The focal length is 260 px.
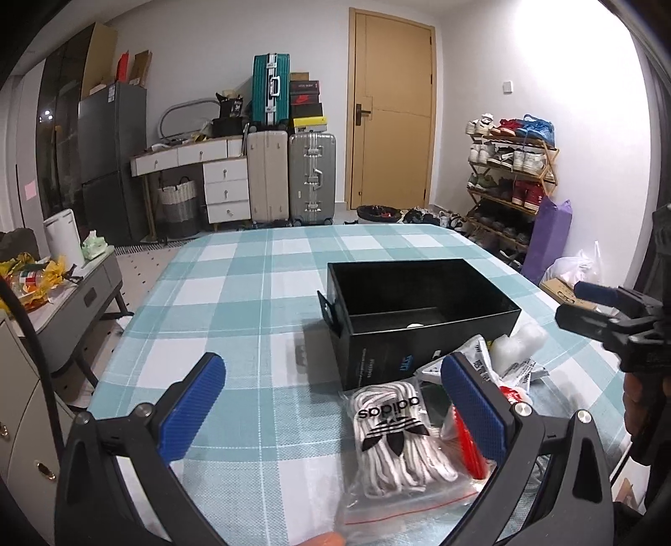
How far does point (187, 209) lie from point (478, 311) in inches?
80.78

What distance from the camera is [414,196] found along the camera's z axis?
8.401ft

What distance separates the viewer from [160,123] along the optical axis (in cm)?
158.7

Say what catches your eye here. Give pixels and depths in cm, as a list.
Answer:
- open black shoebox (423, 311): 32.3 cm
- red packet (467, 445): 11.7 cm
- checked tablecloth (235, 273): 40.4 cm

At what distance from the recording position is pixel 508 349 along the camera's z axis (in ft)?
0.65

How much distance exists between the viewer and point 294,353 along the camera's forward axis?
25.6 cm

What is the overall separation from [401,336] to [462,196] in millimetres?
2373

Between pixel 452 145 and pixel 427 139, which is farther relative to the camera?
pixel 427 139

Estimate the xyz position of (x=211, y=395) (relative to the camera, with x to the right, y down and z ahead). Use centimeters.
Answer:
(-4.9, 4.7, 8.8)

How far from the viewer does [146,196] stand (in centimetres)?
167.0

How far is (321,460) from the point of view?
156 millimetres

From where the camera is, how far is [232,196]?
1768mm

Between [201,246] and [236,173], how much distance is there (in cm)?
144.3

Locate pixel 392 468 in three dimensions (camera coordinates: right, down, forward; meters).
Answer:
(0.036, 0.116, 0.124)

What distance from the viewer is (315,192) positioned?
1850mm

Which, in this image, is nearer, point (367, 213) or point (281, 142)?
point (367, 213)

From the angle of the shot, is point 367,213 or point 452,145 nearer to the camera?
point 367,213

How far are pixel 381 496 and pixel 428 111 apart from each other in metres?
2.86
